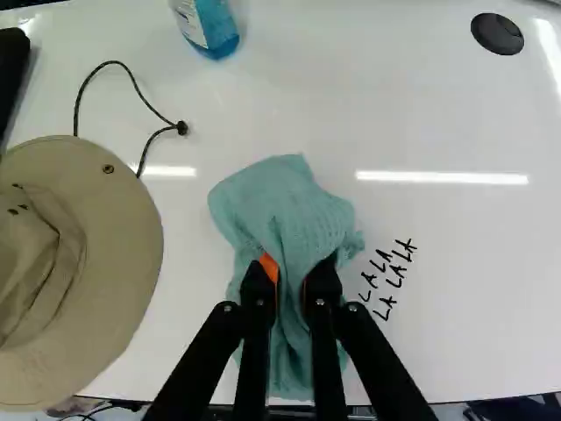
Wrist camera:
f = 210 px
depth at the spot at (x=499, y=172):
0.27 m
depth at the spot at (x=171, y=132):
0.29 m
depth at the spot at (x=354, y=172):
0.27 m
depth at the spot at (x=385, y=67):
0.31 m
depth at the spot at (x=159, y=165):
0.28 m
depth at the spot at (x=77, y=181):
0.26 m
